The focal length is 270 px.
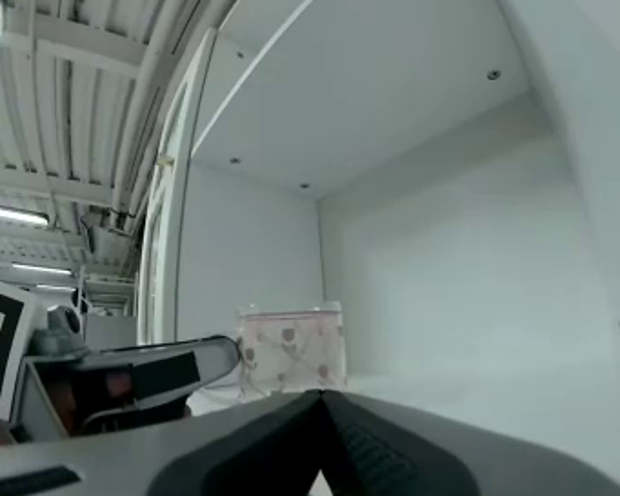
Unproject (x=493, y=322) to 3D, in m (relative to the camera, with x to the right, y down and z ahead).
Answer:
(0.199, 0.080, 0.257)

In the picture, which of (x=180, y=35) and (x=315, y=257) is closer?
(x=315, y=257)

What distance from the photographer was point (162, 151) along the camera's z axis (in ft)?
1.935

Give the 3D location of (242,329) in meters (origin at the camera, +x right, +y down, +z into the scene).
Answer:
(-0.048, 0.058, 0.190)

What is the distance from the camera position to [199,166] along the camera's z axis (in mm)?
377

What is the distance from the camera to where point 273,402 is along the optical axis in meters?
0.100

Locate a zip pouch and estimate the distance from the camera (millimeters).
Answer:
[290,346], 193 millimeters

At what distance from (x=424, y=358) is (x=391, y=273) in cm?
12.2

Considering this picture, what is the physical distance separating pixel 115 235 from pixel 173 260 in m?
3.565

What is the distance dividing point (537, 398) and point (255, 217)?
0.429 meters

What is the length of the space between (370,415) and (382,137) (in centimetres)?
34.0

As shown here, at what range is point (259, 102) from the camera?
281mm

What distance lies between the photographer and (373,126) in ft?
1.066

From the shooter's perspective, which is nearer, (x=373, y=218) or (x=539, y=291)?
(x=539, y=291)

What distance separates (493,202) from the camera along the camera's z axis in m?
0.275

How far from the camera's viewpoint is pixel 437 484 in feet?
0.142

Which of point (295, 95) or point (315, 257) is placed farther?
point (315, 257)

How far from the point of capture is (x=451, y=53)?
0.216m
